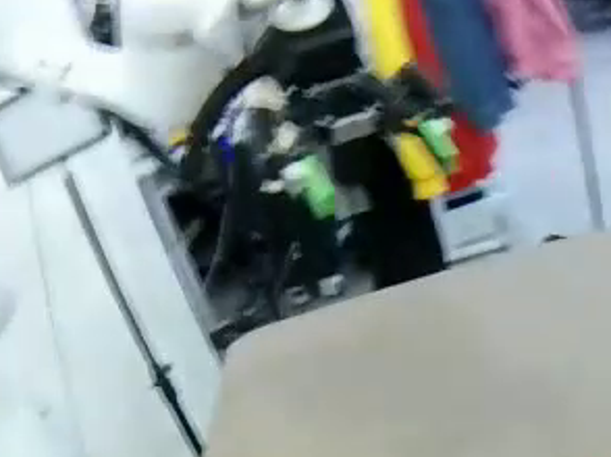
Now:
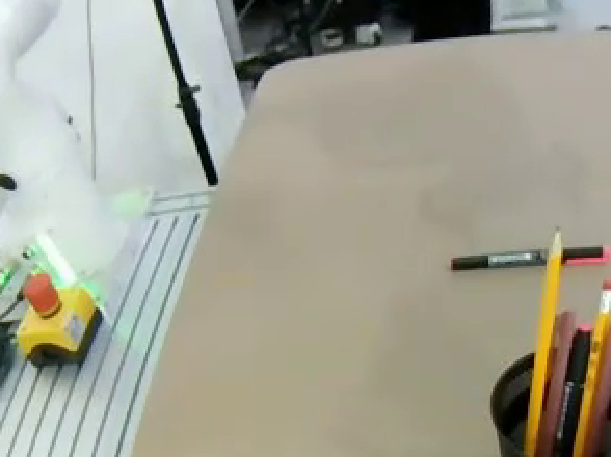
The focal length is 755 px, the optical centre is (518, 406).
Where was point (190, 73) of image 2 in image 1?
[159, 352]
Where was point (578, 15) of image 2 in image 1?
[526, 229]
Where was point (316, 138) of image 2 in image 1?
[291, 402]
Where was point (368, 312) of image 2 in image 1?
out of view
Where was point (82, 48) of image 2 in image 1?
[53, 334]
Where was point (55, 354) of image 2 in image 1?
out of view
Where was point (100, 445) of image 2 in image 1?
out of view
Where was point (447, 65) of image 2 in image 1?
[405, 307]
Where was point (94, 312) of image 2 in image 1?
out of view
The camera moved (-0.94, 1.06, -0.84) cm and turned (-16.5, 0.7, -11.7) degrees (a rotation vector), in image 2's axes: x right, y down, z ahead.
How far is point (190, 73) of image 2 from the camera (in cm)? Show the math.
Match in image 1: (159, 352)
Lens distortion: too large to triangulate
Depth by eye ≈ 181.2 cm
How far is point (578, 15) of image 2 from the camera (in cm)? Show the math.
Match in image 1: (526, 229)
Lens distortion: too large to triangulate
Depth by eye ≈ 299.8 cm
